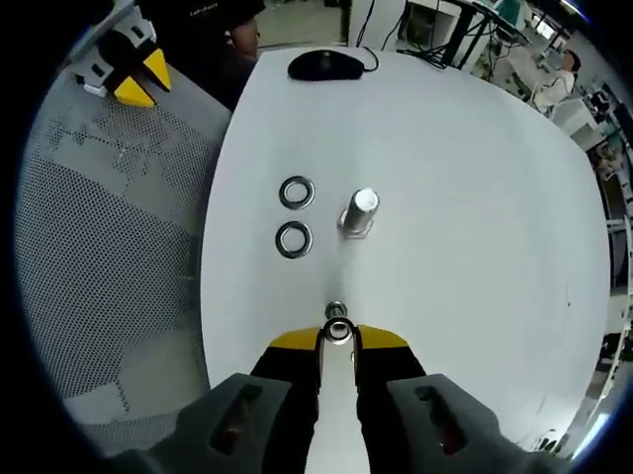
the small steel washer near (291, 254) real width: 35 millimetres
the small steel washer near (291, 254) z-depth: 191 millimetres
